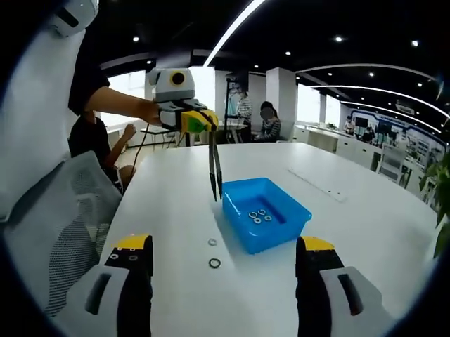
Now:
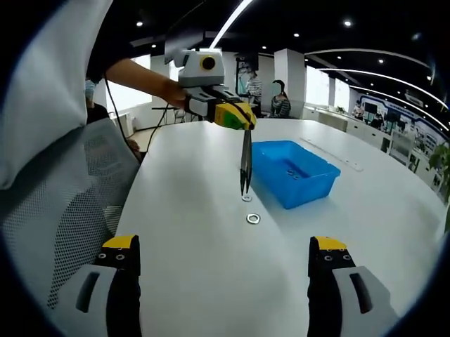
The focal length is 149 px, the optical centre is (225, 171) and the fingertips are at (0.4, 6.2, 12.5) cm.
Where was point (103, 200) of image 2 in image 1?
[89, 229]
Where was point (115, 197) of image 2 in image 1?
[99, 228]
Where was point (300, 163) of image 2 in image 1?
[274, 201]
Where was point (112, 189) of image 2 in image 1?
[96, 219]
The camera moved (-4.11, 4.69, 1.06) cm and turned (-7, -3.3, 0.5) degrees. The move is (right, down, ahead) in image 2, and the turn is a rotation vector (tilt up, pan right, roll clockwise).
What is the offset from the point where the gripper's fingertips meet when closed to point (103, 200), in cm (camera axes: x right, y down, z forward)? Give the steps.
In image 1: (89, 229)
Lens distortion: too large to triangulate
Depth by eye ≈ 20.1 cm
Right of the camera ≈ -22.7 cm
Down from the camera ≈ 5.3 cm
Offset = (right, down, depth) - fingertips = (-22.7, 5.3, 20.1) - (0.4, 6.2, 12.5) = (-23.1, -0.9, 7.6) cm
Would closing now pinch that exact spot? no
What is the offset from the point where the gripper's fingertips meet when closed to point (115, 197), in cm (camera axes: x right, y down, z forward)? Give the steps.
In image 1: (99, 228)
Lens distortion: too large to triangulate
Depth by eye ≈ 23.4 cm
Right of the camera ≈ -22.0 cm
Down from the camera ≈ 5.2 cm
Offset = (right, down, depth) - fingertips = (-22.0, 5.2, 23.4) - (0.4, 6.2, 12.5) = (-22.4, -1.0, 10.9) cm
Would closing now pinch that exact spot? no
